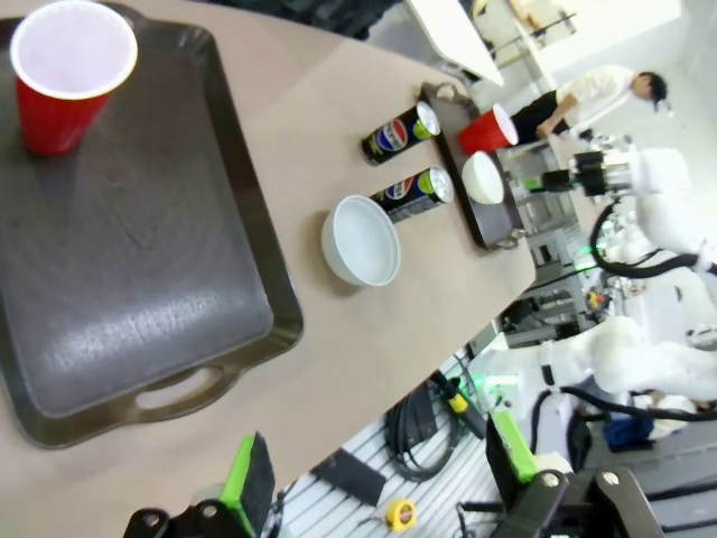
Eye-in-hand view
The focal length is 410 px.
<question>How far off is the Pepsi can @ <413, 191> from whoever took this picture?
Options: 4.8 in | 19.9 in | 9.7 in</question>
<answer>19.9 in</answer>
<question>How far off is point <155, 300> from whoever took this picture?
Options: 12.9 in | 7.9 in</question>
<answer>12.9 in</answer>
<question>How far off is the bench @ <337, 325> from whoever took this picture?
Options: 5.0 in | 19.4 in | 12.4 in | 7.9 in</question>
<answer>19.4 in</answer>
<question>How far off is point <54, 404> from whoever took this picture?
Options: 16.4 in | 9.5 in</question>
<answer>9.5 in</answer>
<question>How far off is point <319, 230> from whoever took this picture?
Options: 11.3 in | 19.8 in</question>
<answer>19.8 in</answer>
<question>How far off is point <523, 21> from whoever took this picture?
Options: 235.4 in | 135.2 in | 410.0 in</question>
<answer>135.2 in</answer>
